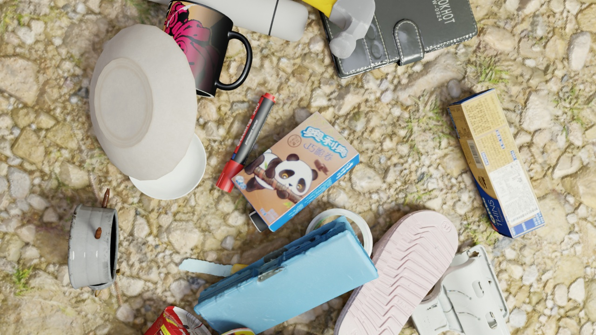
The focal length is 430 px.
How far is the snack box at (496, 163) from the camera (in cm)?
61.1
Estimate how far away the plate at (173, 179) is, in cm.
57.3
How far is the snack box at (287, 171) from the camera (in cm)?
56.8
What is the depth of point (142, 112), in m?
0.501
